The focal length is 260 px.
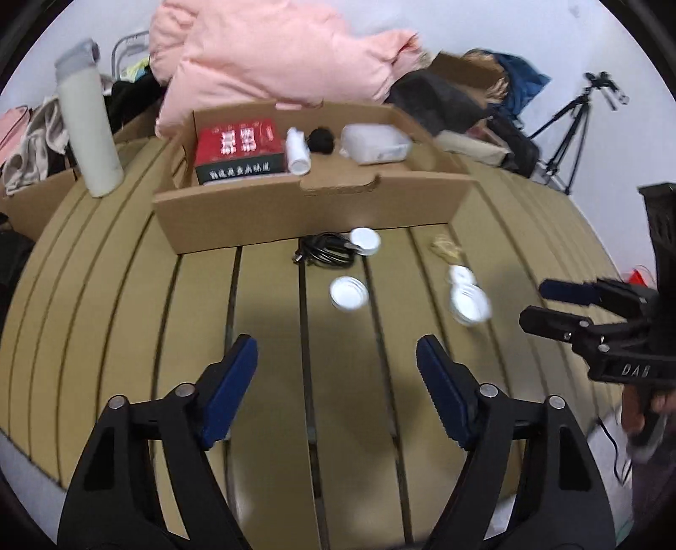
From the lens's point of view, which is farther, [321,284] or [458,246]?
[458,246]

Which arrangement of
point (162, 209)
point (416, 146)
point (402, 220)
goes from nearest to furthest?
point (162, 209)
point (402, 220)
point (416, 146)

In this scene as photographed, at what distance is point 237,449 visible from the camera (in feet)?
0.44

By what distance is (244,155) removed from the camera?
0.26 metres

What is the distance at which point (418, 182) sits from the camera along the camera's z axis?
0.23 metres

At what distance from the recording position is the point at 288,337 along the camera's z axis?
0.19 metres

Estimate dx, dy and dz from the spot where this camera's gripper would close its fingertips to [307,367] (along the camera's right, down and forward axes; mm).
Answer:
(-20, 36, 47)

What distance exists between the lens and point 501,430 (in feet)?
0.17

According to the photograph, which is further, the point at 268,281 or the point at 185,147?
the point at 185,147

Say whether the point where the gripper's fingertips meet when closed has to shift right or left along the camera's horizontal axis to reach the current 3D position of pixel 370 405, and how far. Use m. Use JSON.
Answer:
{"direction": "right", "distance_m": 0.025}

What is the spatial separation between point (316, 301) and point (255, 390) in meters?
0.09

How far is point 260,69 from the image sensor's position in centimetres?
27.9

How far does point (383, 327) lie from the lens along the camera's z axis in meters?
0.20

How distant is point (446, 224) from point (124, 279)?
1.187 ft

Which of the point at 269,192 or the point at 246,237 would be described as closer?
the point at 269,192

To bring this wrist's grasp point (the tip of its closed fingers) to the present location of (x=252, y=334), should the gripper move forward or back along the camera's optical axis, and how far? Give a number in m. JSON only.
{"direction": "forward", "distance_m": 0.055}

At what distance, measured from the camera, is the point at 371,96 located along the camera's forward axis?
14.01 inches

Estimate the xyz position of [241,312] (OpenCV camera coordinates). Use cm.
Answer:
(-7.4, 3.4, 19.4)

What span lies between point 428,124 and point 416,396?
465mm

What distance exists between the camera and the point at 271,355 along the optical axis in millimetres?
178

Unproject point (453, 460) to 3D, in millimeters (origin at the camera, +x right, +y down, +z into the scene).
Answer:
(89, 145, 144)

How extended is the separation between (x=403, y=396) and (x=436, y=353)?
10.0cm

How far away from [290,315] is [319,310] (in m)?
0.02

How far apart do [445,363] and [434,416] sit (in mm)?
115

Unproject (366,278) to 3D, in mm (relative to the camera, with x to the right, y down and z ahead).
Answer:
(28, 9, 234)

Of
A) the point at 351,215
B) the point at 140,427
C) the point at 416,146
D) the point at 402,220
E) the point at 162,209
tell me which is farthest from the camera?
the point at 416,146

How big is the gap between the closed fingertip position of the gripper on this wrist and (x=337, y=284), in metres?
0.09
